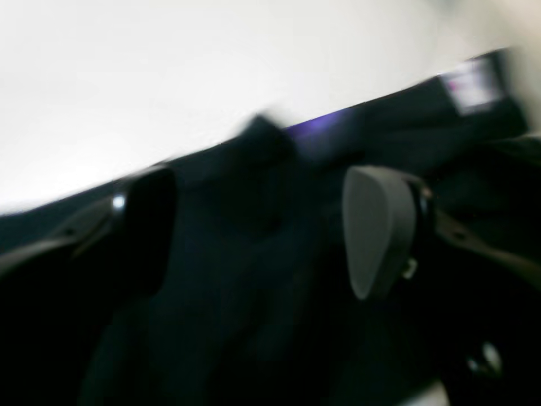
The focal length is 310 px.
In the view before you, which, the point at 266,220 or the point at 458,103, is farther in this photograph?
the point at 458,103

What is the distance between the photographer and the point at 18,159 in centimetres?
19.7

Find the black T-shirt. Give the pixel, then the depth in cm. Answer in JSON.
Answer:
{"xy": [245, 270], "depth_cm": 18.1}

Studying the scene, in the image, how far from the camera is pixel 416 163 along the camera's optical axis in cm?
21.3

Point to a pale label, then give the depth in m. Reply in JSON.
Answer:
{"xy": [471, 87], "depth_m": 0.280}

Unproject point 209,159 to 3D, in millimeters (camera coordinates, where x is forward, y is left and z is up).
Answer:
(205, 41, 29)

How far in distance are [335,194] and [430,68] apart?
7.13 inches

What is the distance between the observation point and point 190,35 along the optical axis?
0.259 metres

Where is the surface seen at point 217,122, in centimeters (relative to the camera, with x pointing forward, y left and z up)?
(23.3, 4.1, 6.1)

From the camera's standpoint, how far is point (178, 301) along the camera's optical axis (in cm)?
17.2

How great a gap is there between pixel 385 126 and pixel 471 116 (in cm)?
8.6

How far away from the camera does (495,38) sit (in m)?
0.316

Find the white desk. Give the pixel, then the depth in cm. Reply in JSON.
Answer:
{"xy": [122, 74], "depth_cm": 23.4}

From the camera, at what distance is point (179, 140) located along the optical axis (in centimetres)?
22.3

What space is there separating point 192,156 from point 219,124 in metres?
0.037

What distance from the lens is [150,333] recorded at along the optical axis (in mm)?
183

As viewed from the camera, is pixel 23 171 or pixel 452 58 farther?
pixel 452 58

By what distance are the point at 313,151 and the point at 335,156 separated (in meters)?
0.016

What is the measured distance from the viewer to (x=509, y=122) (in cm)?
26.8

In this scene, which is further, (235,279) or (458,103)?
(458,103)
